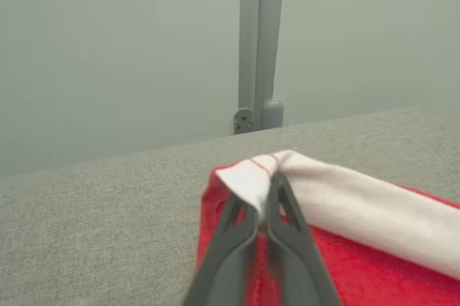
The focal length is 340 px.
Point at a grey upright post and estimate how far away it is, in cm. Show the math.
Location: (260, 32)
Edges: (238, 31), (279, 32)
Size in the image = √((279 - 238)² + (32 - 31)²) = 41 px
Real size ≈ 6.3 cm
Depth = focal length · real size / size in the image = 340 · 6.3 / 41 = 52.2 cm
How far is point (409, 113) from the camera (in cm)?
32.0
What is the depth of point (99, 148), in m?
0.490
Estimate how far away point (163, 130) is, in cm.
51.5
